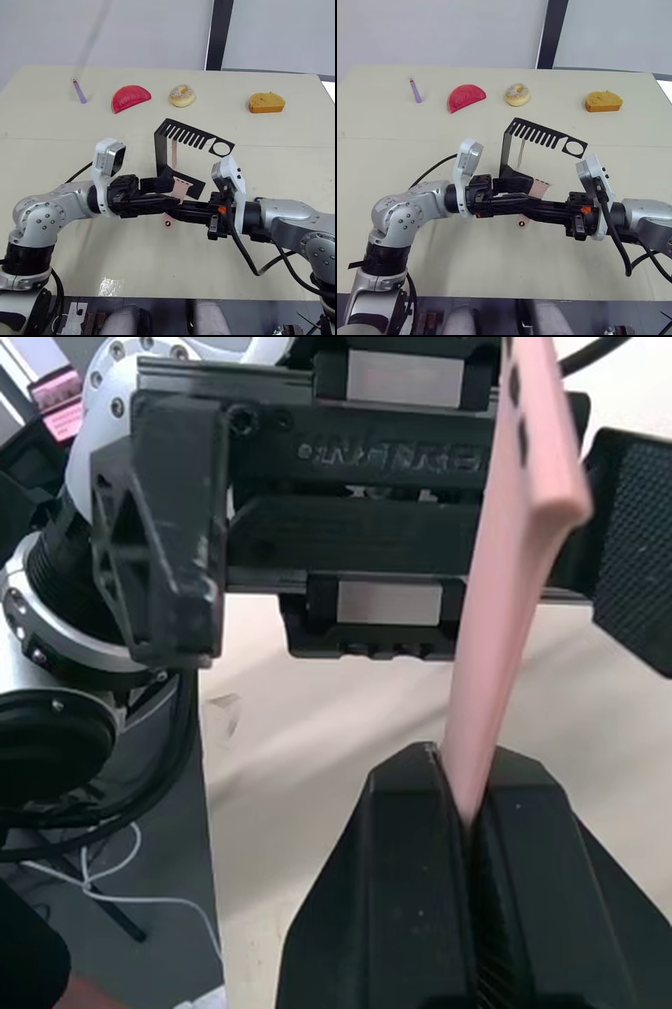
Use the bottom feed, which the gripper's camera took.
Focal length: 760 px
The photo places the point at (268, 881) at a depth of 29.8 cm.
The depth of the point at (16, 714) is 28.0 cm.
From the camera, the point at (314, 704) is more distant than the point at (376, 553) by 23.2 cm.
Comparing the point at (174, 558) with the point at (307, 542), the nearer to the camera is the point at (174, 558).
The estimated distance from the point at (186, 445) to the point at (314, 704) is 26.3 cm.
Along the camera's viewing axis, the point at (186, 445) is 10.4 cm out.
